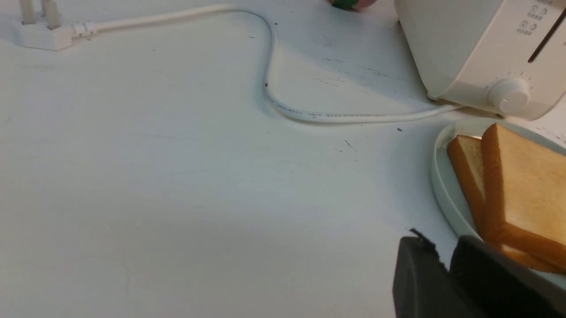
1. which is deeper the spot at pixel 316,157 or the spot at pixel 220,188
the spot at pixel 316,157
2. which is deeper the spot at pixel 76,205 or the spot at pixel 315,239
the spot at pixel 315,239
3. Give an estimate of the distance between the spot at pixel 251,180 and the spot at pixel 315,239.
5.4 centimetres
4. Depth of the spot at pixel 251,180 from the viewer?
25.2 centimetres
5. Guess how far the spot at pixel 283,198 is from the lens.
25.0 centimetres
6. Checking: how far is the spot at pixel 308,194 from my camera right now?
26.0 centimetres
